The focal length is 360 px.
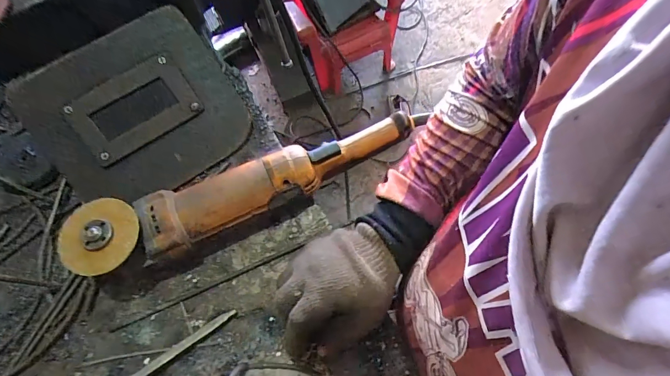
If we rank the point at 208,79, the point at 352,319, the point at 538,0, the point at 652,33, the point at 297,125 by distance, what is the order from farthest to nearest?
the point at 297,125, the point at 208,79, the point at 352,319, the point at 538,0, the point at 652,33

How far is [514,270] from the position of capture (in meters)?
0.18

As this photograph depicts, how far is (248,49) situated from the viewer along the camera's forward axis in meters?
1.73

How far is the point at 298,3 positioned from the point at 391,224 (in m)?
1.24

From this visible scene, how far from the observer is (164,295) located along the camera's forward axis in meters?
0.41

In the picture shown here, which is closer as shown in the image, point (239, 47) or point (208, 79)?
point (208, 79)

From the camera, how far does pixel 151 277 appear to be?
1.363ft

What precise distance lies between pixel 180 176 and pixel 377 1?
131.1 centimetres

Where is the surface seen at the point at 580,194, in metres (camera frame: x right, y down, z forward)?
(0.117, 0.003, 0.171)

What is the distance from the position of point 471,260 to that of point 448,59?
164.3cm

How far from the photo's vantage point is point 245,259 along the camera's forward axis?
414 millimetres

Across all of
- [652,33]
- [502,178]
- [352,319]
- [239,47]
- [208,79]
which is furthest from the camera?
[239,47]

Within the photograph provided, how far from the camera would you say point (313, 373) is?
363mm

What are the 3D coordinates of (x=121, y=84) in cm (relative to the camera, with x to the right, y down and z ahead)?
(-25.1, -12.2, 42.3)

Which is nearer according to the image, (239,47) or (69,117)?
(69,117)

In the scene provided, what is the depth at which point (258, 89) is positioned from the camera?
161.7cm

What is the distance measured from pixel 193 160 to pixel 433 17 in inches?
68.41

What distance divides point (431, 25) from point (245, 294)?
1787mm

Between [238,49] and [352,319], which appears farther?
[238,49]

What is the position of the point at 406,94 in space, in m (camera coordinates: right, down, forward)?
(0.320, -0.421, 1.609)

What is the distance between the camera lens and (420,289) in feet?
1.04

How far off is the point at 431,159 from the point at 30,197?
0.49 m

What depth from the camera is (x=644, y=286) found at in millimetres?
154
